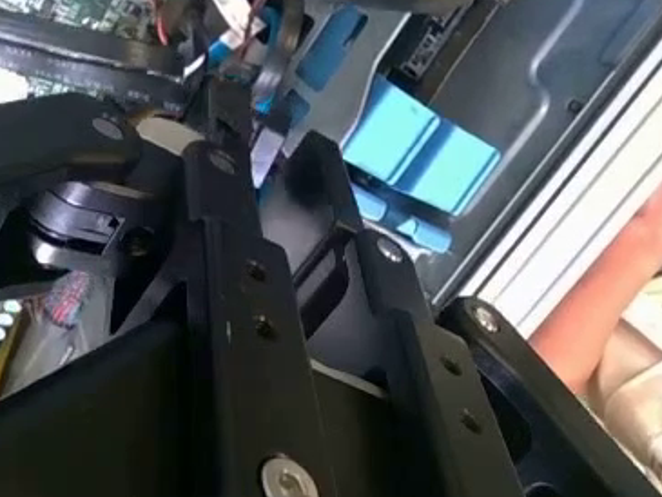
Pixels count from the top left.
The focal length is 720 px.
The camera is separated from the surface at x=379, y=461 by 0.09 metres.
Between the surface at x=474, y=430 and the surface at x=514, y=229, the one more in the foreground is the surface at x=474, y=430.
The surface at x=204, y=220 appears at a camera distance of 0.10 metres.
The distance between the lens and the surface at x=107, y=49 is 0.16 metres.
